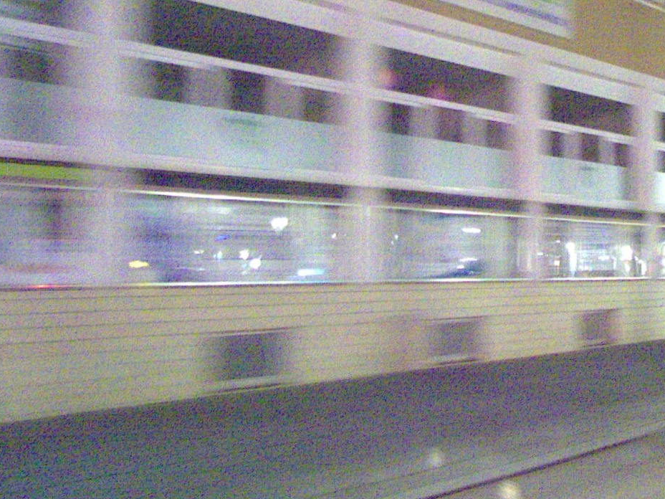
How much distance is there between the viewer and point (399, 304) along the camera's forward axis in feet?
29.4

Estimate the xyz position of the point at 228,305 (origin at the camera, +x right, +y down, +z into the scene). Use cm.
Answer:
(-107, 58, 788)

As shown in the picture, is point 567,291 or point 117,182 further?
point 567,291

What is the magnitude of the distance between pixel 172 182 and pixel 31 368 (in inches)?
82.3

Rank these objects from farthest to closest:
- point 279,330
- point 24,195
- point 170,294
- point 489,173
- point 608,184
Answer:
point 608,184, point 489,173, point 279,330, point 170,294, point 24,195

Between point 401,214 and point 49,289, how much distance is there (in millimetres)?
4196

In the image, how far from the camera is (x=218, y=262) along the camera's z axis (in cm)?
800

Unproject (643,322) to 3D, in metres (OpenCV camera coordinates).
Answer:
(5.29, 1.20, 11.47)

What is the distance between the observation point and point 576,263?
10.6 metres

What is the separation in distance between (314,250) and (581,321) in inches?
199

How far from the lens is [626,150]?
12007 millimetres

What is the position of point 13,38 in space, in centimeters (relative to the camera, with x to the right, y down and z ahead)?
(-156, -101, 382)

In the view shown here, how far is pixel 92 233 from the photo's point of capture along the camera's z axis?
722cm

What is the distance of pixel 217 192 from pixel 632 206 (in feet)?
23.4

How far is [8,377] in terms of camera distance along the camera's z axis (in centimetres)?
686

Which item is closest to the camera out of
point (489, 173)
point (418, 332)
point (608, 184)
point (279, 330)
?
point (279, 330)

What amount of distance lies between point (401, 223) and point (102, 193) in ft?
12.0

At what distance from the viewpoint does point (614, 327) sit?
1124 centimetres

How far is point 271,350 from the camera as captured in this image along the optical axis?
8.07m

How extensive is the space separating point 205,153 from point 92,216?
1.37 m

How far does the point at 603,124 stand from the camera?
12.7m

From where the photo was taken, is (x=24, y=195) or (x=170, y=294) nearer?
(x=24, y=195)

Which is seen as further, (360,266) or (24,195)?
(360,266)
